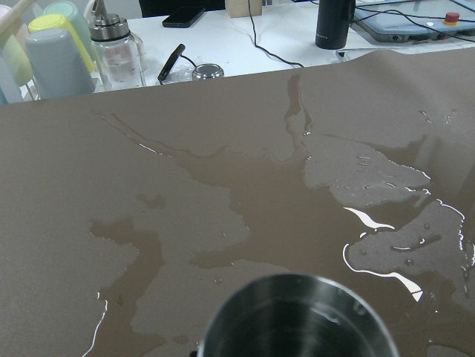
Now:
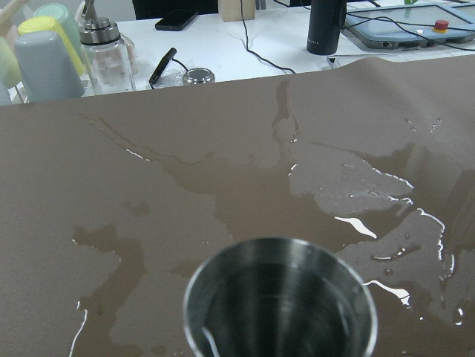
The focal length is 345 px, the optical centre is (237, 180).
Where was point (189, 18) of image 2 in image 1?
[196, 15]
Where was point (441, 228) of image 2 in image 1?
[460, 218]
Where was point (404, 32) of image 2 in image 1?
[413, 25]
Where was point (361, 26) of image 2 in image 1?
[369, 20]
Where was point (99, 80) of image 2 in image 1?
[109, 77]
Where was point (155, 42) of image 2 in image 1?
[163, 38]
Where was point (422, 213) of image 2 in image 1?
[441, 204]
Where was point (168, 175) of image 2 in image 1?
[183, 168]
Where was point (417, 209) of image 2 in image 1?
[436, 199]
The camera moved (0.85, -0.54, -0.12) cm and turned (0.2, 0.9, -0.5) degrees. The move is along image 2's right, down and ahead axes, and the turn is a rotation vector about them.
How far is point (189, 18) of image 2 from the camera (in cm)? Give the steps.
Match in image 1: (196, 15)
Lens distortion: small
With the camera's turn undone = (196, 15) rotated by (-0.2, -0.9, 0.5) degrees = (192, 16)
Parallax in x = 192 − 189 = 3 px, too small to triangulate
Estimated depth ≈ 98.9 cm
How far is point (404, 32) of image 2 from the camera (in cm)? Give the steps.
Match in image 1: (413, 25)
Lens distortion: small
With the camera's turn undone = (413, 25) rotated by (-0.2, -0.9, 0.5) degrees = (407, 29)
Parallax in x = 407 − 404 = 3 px, too small to triangulate
Estimated depth ≈ 80.9 cm
